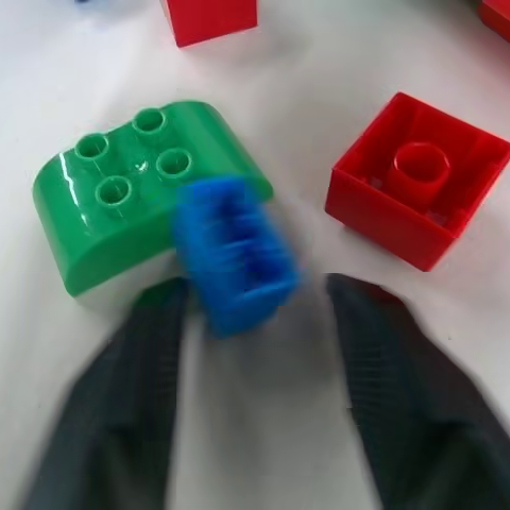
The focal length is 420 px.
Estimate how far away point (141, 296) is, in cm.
8.7
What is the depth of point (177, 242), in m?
0.102
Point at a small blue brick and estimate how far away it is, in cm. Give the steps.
Location: (233, 253)
Endpoints: (186, 272), (275, 229)
Apparent size = √((275 − 186)² + (272 − 229)²) = 99 px
True size ≈ 2.2 cm
Distance = focal length × true size / apparent size = 420 × 2.2 / 99 = 9.3 cm
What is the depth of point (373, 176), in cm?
10.6
